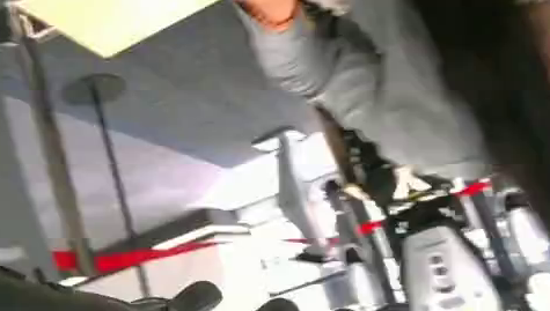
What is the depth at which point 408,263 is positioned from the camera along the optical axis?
155.6 cm

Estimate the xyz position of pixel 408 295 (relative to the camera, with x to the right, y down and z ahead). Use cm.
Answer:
(41.7, 43.9, 154.2)

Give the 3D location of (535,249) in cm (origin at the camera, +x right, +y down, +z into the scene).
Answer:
(81.9, 29.6, 156.8)

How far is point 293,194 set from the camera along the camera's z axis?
3085 mm

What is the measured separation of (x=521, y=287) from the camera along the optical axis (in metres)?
1.549

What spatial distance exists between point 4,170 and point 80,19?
661 mm

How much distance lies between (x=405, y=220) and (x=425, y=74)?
3.431ft

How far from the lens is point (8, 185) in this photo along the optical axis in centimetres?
106.7

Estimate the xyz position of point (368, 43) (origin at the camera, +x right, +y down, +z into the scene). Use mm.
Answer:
(125, -148, 688)

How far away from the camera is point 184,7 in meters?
0.616

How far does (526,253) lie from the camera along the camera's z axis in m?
1.570

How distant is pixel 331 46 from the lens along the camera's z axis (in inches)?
25.91

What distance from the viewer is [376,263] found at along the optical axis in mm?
1717

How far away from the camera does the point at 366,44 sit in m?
0.686
